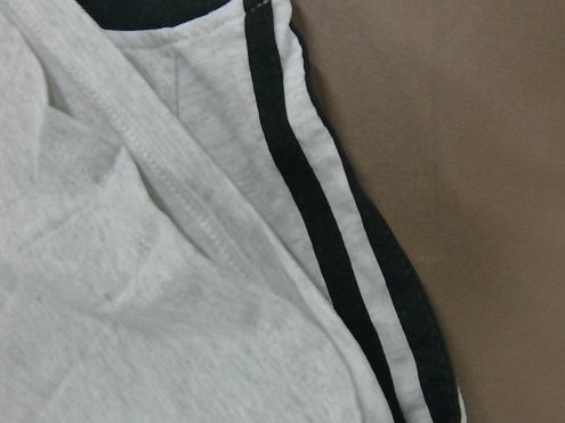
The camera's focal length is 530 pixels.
Q: Is the gap between the camera and pixel (53, 218) smaller than 300 mm?
A: yes
Q: How far is pixel (517, 163) located from pixel (408, 393) (millimetres)? Reply in plain English.
A: Pixel (408, 393) lies at a distance from pixel (517, 163) of about 88 mm.
Q: What is the distance between pixel (493, 25) and pixel (53, 218), measured point to point (millimetres)? Reply in plain English.
A: Measured point to point, pixel (493, 25) and pixel (53, 218) are 176 mm apart.
Q: Along the viewing direction, how far away is pixel (517, 163) (millimetres)? Reply in plain English.
A: Pixel (517, 163) has a depth from the camera of 173 mm.
Q: Can you measure pixel (298, 100) to pixel (312, 407) (millimetres)? Reply in plain English.
A: The estimated distance from pixel (312, 407) to pixel (298, 100) is 109 mm.
Q: Is pixel (312, 407) less than 90 mm out from the lens?
A: no
